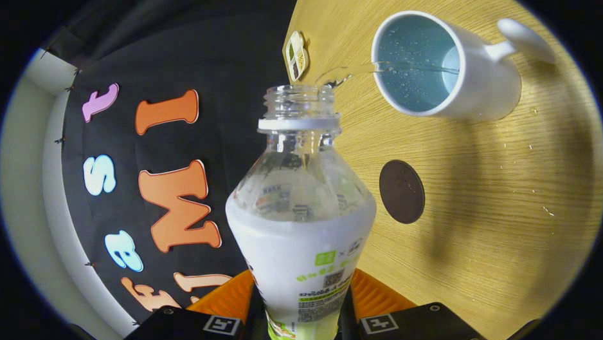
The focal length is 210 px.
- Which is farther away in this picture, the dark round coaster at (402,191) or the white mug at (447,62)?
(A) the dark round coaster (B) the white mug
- A
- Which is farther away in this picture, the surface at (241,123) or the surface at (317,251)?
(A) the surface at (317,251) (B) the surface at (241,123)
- B
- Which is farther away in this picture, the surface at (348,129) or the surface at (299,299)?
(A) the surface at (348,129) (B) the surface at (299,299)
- A
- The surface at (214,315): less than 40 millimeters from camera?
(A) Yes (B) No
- B
